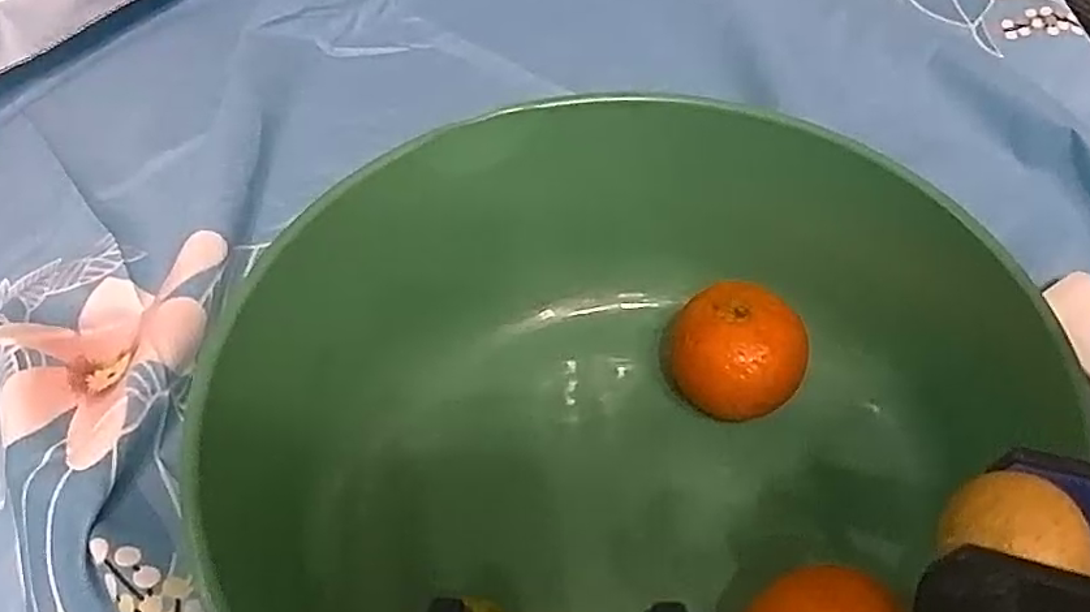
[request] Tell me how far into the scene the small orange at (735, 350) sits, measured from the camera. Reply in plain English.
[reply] The camera's distance to the small orange at (735, 350) comes out to 8.8 inches.
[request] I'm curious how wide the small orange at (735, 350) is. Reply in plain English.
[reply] The small orange at (735, 350) has a width of 1.7 inches.
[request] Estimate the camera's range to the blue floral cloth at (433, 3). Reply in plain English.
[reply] The blue floral cloth at (433, 3) has a depth from the camera of 16.2 inches.
